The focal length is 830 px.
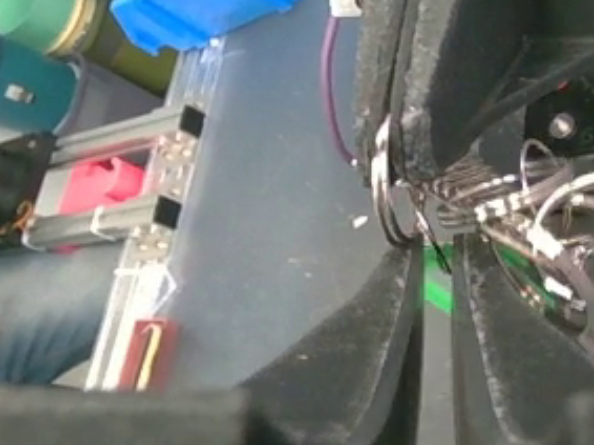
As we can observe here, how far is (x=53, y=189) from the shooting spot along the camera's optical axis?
110.8 centimetres

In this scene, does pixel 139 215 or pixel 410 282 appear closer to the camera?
pixel 410 282

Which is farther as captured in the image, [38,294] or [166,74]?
[166,74]

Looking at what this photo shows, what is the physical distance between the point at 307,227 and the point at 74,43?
5.798ft

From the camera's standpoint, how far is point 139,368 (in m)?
0.811

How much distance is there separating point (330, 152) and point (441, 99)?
654mm

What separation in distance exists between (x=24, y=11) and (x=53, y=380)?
1.449 meters

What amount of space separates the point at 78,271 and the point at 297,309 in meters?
0.393

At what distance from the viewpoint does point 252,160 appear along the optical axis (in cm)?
86.3

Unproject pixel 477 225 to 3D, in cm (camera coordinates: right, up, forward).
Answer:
(3.1, -0.1, 14.1)

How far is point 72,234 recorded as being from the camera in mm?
1021

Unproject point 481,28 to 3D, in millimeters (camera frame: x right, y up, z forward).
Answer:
(33, 35, 144)

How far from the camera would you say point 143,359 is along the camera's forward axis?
2.660ft

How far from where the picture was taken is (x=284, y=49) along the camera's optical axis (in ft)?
2.938

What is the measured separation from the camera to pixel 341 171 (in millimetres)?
764

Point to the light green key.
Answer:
(437, 288)

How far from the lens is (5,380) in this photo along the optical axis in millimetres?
1122

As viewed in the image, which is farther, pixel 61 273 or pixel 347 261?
pixel 61 273
